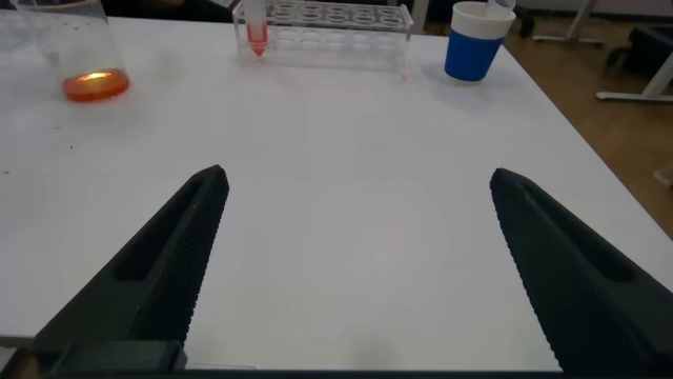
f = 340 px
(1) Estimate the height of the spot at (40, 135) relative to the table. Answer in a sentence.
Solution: Relative to the table, the height of the spot at (40, 135) is 0.0 cm.
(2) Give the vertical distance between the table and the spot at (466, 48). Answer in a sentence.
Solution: Relative to the table, the height of the spot at (466, 48) is 5.3 cm.
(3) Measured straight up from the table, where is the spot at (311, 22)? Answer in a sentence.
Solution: Relative to the table, the height of the spot at (311, 22) is 6.2 cm.
